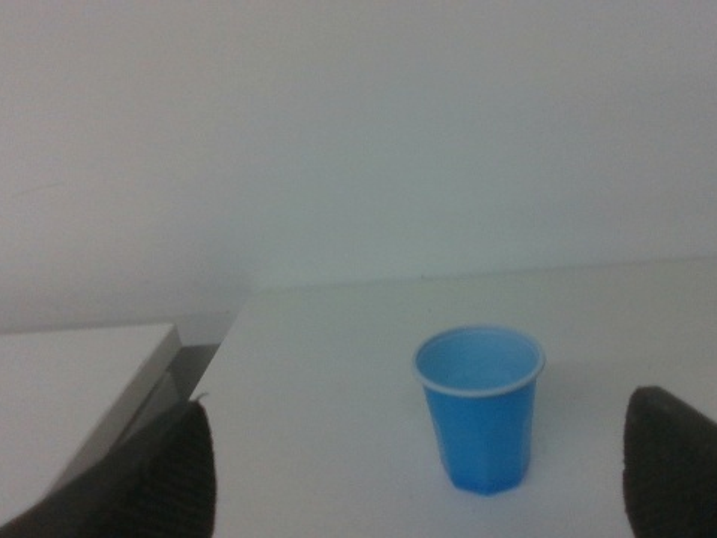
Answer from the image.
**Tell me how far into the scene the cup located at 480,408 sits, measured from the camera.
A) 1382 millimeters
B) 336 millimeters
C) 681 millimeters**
B) 336 millimeters

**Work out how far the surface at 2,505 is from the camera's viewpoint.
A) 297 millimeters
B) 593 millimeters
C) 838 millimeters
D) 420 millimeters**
D) 420 millimeters

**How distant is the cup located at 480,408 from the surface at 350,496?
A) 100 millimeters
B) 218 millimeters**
A) 100 millimeters

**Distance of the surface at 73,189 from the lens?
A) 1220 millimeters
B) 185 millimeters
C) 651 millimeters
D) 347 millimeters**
C) 651 millimeters

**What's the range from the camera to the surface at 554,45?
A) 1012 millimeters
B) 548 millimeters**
B) 548 millimeters

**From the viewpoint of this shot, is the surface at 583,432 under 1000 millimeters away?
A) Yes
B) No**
A) Yes

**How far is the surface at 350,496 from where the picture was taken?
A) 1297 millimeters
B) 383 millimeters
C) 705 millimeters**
B) 383 millimeters

